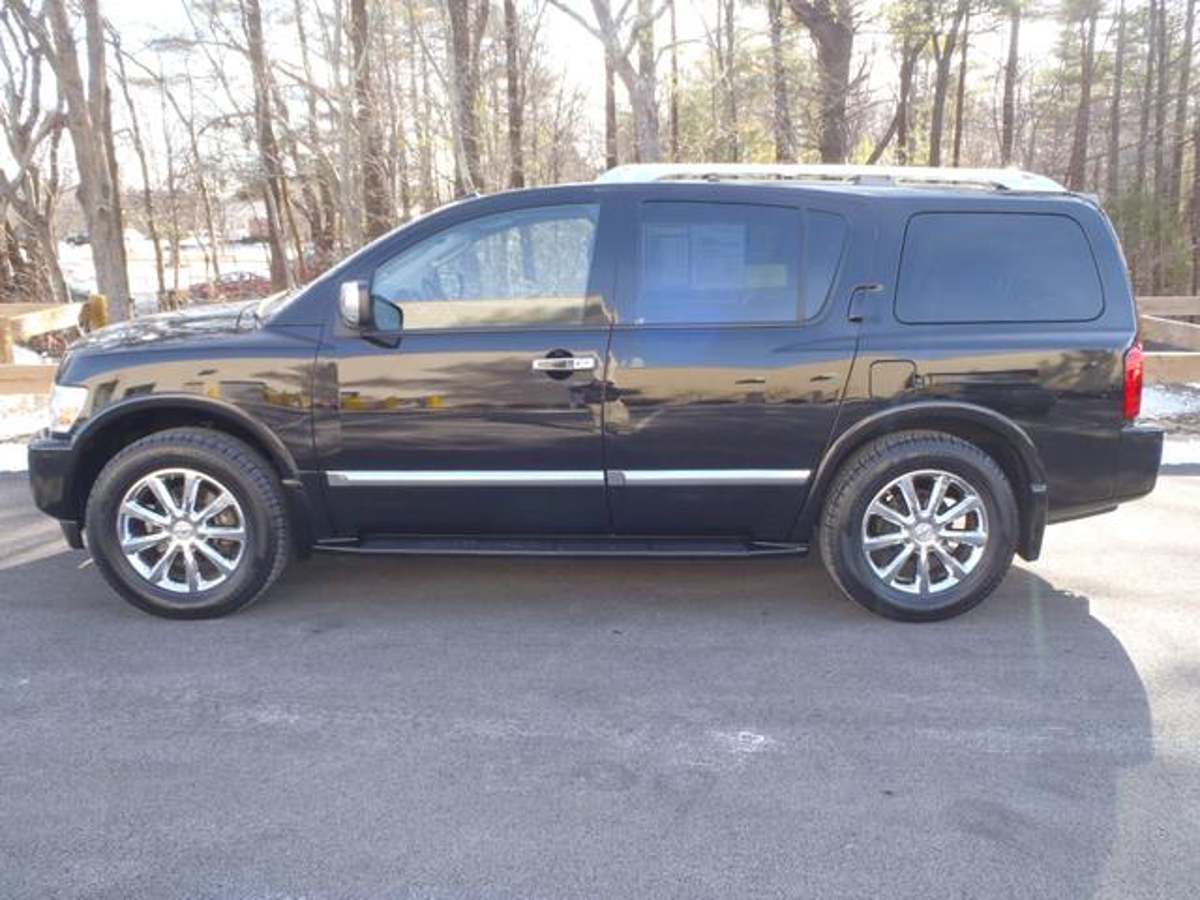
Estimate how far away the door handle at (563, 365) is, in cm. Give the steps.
Edges: (531, 366), (596, 363)
Physical size ≈ 26.5 cm
Apparent size = √((596 - 531)² + (366 - 363)²) = 65 px
Focal length ≈ 970 px
Depth = focal length × physical size / apparent size = 970 × 26.5 / 65 = 395.5 cm
